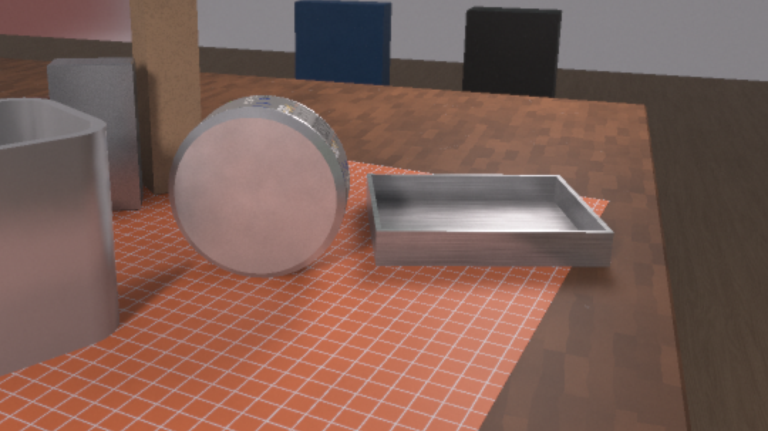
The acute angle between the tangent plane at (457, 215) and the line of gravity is 90 degrees.
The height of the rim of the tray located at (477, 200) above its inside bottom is 16 millimeters.
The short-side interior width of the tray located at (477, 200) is 90 millimeters.
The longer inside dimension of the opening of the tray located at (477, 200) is 113 millimeters.
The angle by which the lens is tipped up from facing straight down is 70 degrees.
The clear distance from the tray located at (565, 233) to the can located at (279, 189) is 18 millimeters.
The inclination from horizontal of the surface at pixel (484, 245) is 90 degrees.
